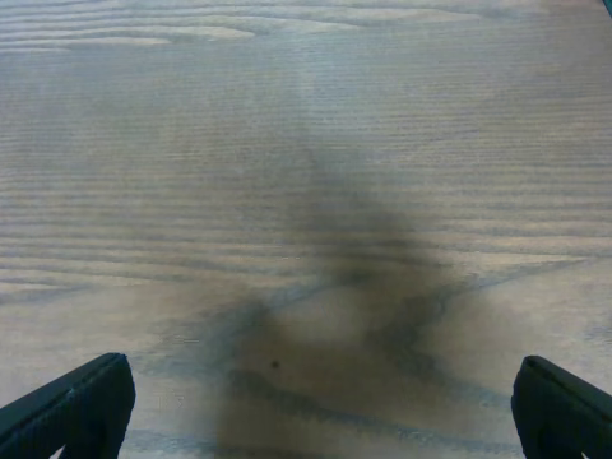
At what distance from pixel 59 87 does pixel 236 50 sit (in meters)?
0.123

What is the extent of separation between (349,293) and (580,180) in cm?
14.2

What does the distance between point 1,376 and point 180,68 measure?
0.680 ft

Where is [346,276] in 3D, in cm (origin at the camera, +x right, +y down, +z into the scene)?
(2.0, 2.3, 20.8)

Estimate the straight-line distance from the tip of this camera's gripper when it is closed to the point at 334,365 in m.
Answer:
0.099

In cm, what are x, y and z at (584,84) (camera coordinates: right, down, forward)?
(17.2, -9.0, 24.8)

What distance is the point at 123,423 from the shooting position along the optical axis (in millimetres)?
94

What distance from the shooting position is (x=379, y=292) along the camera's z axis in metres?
0.203

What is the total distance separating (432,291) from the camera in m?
0.200

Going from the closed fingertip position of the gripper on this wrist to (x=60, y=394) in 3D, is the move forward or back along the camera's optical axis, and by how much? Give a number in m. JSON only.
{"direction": "back", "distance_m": 0.022}

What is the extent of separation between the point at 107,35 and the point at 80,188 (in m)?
0.133

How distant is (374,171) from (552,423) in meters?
0.172

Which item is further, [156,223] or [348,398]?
[156,223]

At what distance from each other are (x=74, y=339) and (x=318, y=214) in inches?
5.40

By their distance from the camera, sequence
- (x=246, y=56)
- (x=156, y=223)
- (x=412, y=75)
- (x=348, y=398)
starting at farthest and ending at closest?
(x=246, y=56)
(x=412, y=75)
(x=156, y=223)
(x=348, y=398)

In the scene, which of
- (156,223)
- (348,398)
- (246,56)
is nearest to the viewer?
(348,398)

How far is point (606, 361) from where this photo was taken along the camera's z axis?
17.9cm

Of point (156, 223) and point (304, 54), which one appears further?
point (304, 54)

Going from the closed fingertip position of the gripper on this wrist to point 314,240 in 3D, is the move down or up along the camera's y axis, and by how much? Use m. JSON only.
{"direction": "up", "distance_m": 0.028}

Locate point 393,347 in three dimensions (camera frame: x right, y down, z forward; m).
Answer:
(0.041, 0.055, 0.191)

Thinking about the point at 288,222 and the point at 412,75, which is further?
the point at 412,75

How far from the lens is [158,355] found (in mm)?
199

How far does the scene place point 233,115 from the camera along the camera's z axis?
0.261 m

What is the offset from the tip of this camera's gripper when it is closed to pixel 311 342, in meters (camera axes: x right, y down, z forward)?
(0.001, 0.019, 0.100)

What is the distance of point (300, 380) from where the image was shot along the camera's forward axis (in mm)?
188

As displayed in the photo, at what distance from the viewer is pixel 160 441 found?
0.182 meters

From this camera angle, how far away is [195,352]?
0.198 meters
